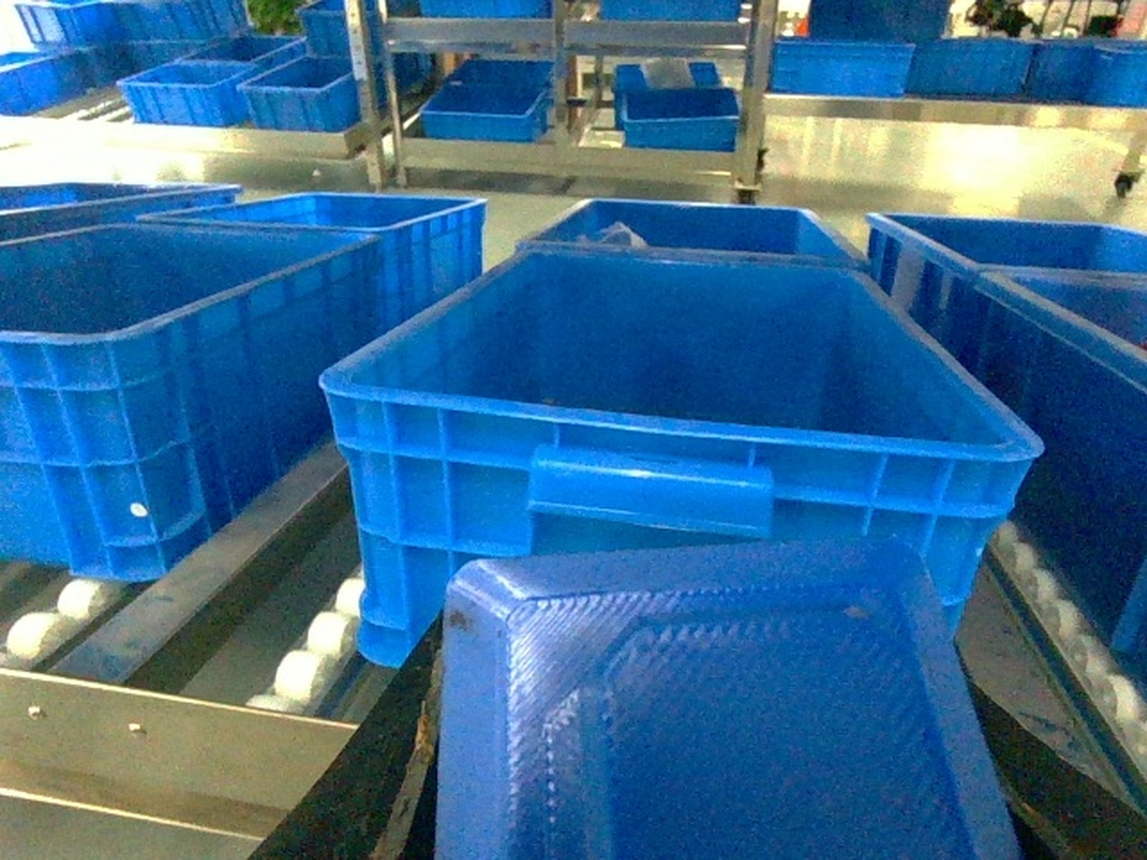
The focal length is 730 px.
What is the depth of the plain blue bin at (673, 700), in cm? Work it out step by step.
Actual span ≈ 4.7 cm
Opposite edges: (443, 700), (970, 700)
Apparent span = 970 − 443 = 527 px
Depth = focal length × actual span / apparent span = 730 × 4.7 / 527 = 6.5 cm
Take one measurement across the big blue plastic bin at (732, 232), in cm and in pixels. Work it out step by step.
Actual span ≈ 33.7 cm
Opposite edges: (554, 222), (844, 239)
Apparent span = √((844 − 554)² + (239 − 222)²) = 290 px
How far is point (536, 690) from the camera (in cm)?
6.0
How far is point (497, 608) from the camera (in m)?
0.064
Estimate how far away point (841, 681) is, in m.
0.063
